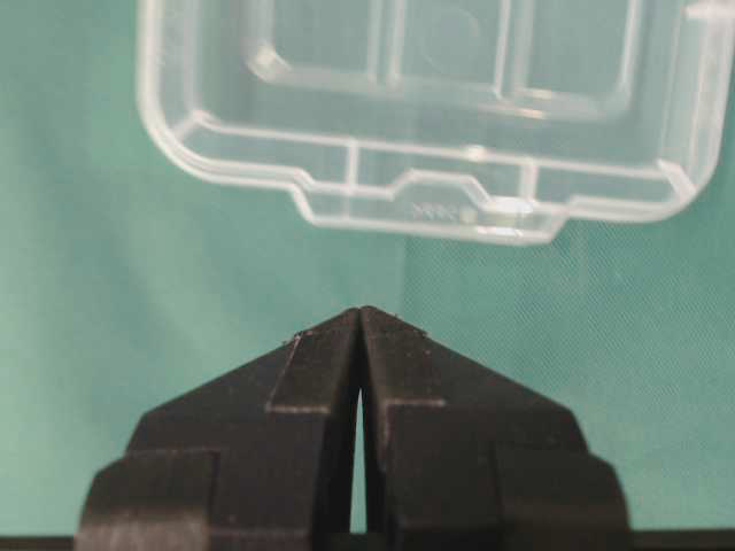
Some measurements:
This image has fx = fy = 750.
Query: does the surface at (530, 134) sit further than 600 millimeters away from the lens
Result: no
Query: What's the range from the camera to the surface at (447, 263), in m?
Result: The camera is 0.28 meters from the surface at (447, 263).
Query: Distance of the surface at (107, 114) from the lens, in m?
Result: It's 0.26 meters away.
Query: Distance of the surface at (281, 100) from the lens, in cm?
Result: I'd say 26 centimeters.
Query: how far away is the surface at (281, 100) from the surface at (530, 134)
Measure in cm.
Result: Somewhere around 9 centimeters.
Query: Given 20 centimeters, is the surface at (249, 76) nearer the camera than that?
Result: no
